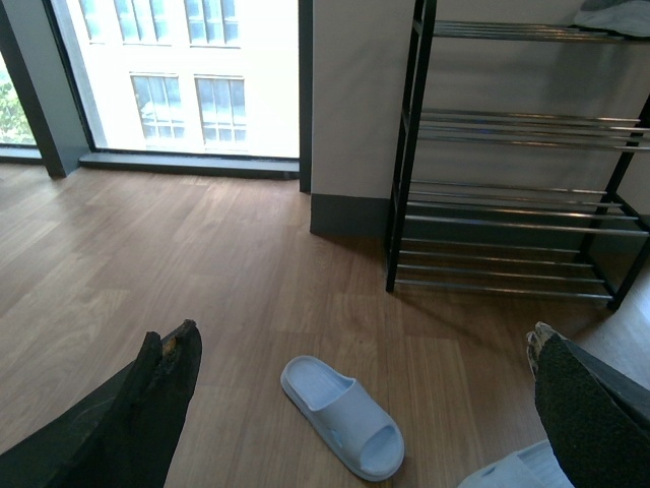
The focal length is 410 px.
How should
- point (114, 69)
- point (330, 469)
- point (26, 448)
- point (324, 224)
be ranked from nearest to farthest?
point (26, 448) → point (330, 469) → point (324, 224) → point (114, 69)

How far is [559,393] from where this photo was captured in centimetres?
8.5

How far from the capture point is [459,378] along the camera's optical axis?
70.2cm

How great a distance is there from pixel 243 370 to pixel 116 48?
1.279 m

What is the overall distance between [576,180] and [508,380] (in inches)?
21.10

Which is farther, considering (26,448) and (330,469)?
(330,469)

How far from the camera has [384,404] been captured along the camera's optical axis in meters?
0.661

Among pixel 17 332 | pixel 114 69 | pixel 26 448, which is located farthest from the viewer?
pixel 114 69

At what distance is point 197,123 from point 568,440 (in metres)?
1.616

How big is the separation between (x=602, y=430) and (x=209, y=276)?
0.913 metres

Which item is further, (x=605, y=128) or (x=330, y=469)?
(x=605, y=128)

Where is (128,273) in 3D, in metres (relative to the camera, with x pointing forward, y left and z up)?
(0.937, 0.455, -0.056)

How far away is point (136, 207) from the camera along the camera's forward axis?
1222 mm

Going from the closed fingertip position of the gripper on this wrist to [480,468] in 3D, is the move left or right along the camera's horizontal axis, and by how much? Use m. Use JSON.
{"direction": "right", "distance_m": 0.214}

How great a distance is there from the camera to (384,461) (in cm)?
55.8

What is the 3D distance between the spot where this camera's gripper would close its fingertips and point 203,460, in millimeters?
584

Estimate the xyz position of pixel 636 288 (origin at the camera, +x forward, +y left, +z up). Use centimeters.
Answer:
(90.7, -70.4, -8.7)

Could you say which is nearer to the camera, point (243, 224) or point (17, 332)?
point (17, 332)

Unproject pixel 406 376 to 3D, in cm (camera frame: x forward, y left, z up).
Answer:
(70.3, -14.3, -22.0)

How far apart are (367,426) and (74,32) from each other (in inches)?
61.11

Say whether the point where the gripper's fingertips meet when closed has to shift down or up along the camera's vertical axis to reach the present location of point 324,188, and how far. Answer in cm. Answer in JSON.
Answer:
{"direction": "up", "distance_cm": 17.6}

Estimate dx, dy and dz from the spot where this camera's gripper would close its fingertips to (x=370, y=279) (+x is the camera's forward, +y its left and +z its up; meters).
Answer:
(0.827, -0.095, -0.045)

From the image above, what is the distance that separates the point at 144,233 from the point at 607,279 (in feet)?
3.806

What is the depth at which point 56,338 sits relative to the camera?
0.765 m

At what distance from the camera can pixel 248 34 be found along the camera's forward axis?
1.352 meters

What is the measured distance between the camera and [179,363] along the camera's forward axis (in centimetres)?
8.5

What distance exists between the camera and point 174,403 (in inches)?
3.29
